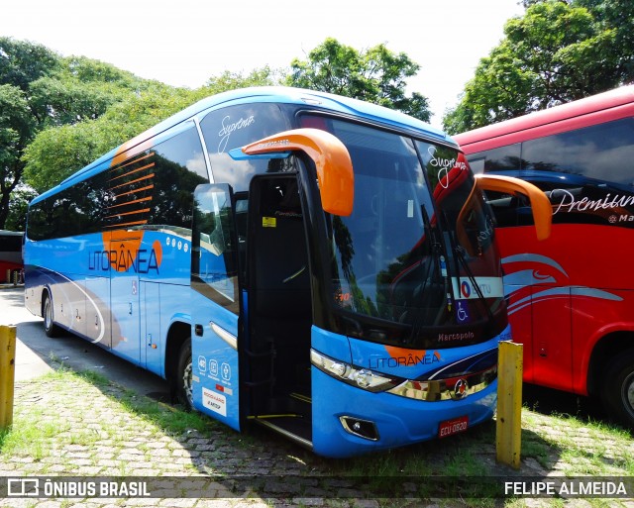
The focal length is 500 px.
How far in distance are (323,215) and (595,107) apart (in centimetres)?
374

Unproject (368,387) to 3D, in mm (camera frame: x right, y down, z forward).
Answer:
(378, 992, 3729)

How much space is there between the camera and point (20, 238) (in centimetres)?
2900

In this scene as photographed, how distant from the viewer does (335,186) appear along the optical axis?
3.21 metres

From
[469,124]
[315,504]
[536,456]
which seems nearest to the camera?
[315,504]

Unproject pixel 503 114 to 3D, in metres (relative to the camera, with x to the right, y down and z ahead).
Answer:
(6.48, -4.84, 17.44)

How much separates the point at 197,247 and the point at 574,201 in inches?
164

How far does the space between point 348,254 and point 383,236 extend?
0.38 metres

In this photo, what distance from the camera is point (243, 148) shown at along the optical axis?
435 centimetres

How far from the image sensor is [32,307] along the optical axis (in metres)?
12.6

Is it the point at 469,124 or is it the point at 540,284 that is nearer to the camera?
the point at 540,284

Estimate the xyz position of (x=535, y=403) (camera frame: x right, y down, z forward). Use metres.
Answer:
(2.71, 1.85, 6.23)

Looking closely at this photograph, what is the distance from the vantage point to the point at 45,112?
28.4 m

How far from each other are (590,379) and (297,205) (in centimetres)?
373

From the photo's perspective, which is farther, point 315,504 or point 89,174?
point 89,174

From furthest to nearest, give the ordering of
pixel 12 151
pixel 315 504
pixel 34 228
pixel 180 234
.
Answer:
pixel 12 151 > pixel 34 228 > pixel 180 234 > pixel 315 504

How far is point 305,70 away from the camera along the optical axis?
69.8 feet

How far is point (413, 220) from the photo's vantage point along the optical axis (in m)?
4.25

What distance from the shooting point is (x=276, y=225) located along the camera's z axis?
485cm

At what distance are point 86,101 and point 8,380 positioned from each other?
27.7 metres

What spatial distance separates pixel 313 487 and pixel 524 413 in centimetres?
301

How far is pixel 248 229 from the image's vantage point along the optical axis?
14.8 ft

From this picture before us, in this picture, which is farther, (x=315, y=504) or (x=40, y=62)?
(x=40, y=62)
